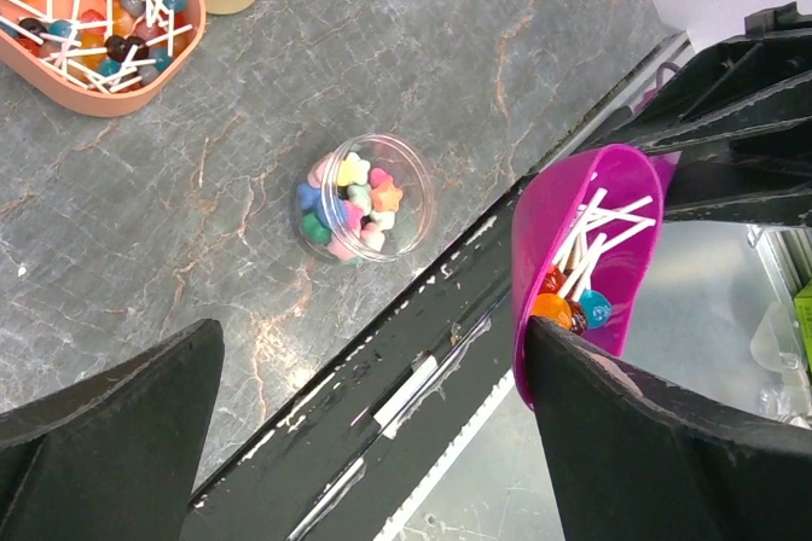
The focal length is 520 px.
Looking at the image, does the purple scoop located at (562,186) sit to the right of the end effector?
yes
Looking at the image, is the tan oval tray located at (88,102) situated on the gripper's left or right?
left
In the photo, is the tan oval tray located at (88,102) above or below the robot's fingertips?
above
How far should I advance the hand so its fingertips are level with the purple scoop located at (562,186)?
around 4.8 centimeters
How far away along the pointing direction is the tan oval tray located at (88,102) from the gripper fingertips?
around 15.7 centimeters
